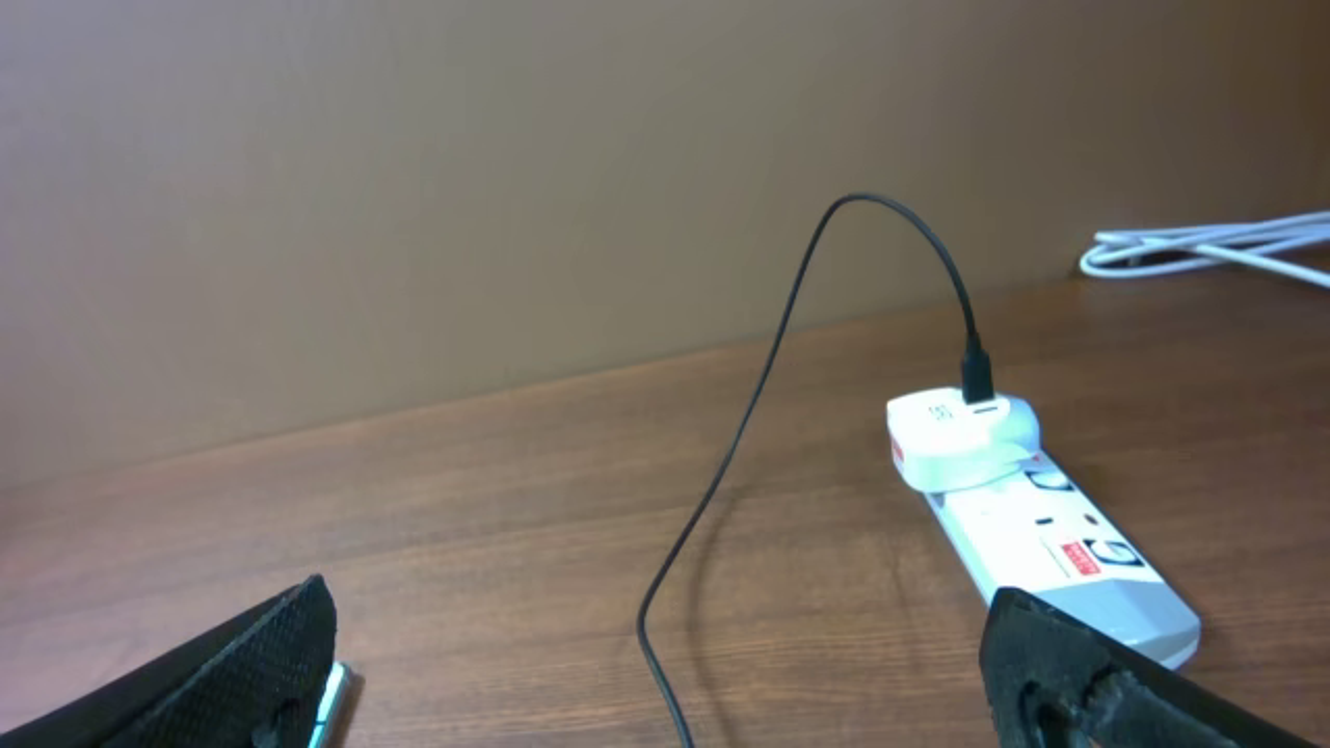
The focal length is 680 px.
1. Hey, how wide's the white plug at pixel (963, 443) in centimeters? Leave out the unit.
7.1
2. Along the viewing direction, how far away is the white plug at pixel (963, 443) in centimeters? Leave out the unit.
33.1
